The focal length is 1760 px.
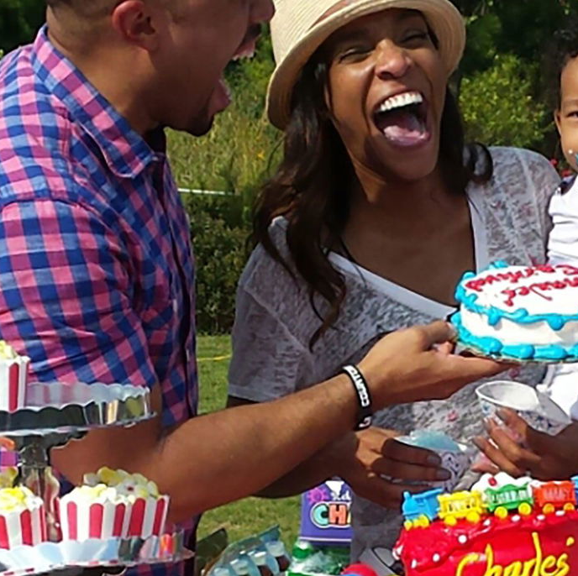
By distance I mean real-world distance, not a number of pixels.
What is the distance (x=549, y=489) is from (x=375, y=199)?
3.35 ft

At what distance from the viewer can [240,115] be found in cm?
1703

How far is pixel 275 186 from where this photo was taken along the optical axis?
371 centimetres

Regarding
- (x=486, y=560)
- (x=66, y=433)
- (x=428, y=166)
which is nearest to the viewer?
(x=66, y=433)

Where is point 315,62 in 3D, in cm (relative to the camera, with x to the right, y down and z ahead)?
(5, -47, 365)

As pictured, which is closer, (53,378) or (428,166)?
(53,378)

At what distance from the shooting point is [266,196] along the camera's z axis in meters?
3.72

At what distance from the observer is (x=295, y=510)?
9164 millimetres

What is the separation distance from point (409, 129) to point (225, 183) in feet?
37.7

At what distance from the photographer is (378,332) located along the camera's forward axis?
356 centimetres

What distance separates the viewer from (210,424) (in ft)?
8.79

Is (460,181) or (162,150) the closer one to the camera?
(162,150)

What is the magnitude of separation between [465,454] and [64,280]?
3.84 feet

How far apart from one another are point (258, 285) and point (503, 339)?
834 mm

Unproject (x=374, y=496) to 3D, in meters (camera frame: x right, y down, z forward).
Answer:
(0.16, 0.40, 3.33)

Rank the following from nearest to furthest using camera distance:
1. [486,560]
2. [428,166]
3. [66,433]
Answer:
[66,433] < [486,560] < [428,166]

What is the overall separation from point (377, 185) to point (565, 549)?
43.0 inches

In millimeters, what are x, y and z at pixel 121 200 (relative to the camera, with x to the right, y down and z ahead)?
(-254, -133, 2670)

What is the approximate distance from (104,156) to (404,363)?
0.60 metres

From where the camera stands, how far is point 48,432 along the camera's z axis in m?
2.34

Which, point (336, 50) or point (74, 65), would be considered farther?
point (336, 50)

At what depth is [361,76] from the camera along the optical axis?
3.55 meters

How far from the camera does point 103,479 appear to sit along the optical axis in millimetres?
2416
